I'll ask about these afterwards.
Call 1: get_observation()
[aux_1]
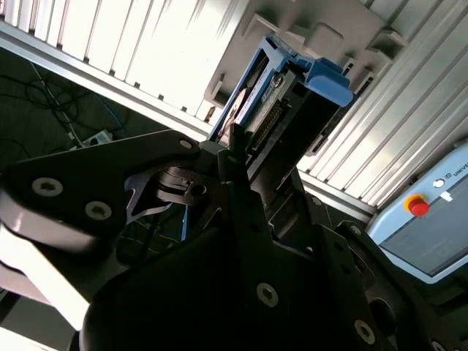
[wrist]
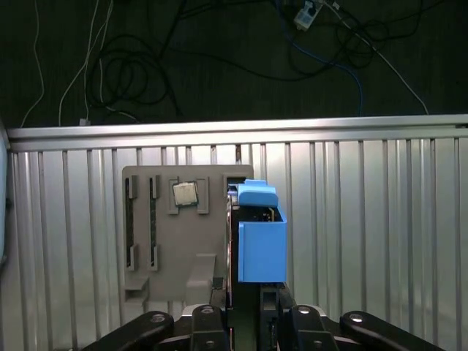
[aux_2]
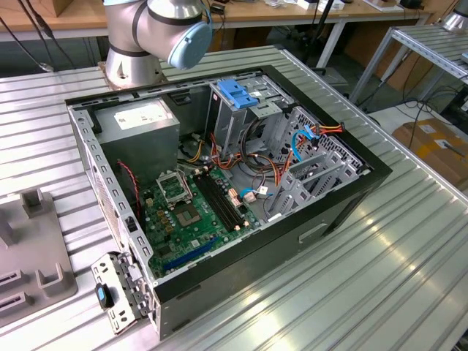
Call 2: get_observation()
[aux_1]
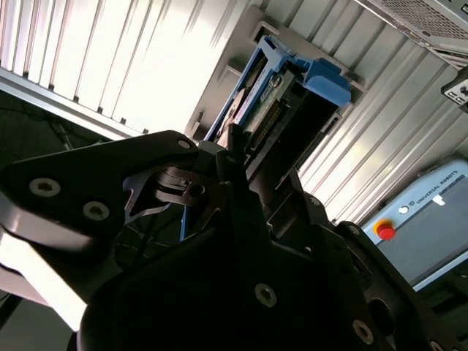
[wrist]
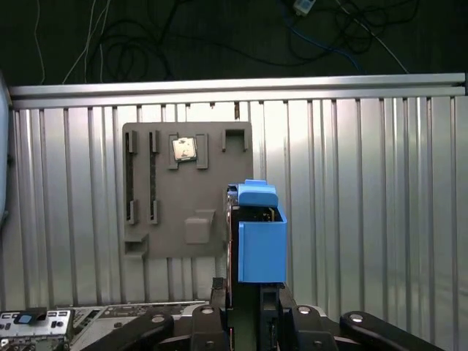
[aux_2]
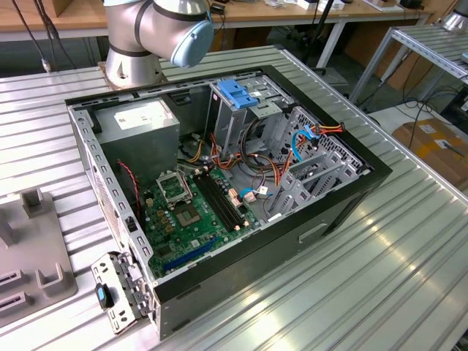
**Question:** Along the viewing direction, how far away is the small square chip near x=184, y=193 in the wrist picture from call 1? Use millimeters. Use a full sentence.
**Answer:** The camera is 446 millimetres from the small square chip near x=184, y=193 in the wrist picture from call 1.

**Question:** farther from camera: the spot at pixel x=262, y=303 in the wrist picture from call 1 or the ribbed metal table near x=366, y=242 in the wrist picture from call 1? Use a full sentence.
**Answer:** The ribbed metal table near x=366, y=242 in the wrist picture from call 1, it's more distant.

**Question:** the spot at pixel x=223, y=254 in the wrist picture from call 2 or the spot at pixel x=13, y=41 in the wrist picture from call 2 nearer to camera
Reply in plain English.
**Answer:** The spot at pixel x=223, y=254 in the wrist picture from call 2, by the look of it.

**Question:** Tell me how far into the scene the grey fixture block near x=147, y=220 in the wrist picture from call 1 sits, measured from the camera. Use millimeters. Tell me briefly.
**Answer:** Estimated at 456 millimetres.

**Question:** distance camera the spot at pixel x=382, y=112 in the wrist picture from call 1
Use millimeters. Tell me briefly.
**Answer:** It's 1321 millimetres away.

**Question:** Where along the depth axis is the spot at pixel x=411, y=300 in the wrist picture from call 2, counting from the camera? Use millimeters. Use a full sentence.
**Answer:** The camera is 484 millimetres from the spot at pixel x=411, y=300 in the wrist picture from call 2.

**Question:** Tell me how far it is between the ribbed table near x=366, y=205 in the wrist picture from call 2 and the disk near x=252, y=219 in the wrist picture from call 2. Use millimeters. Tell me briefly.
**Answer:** Estimated: 415 millimetres.

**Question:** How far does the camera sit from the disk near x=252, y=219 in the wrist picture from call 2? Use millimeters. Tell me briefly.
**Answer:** Estimated at 123 millimetres.

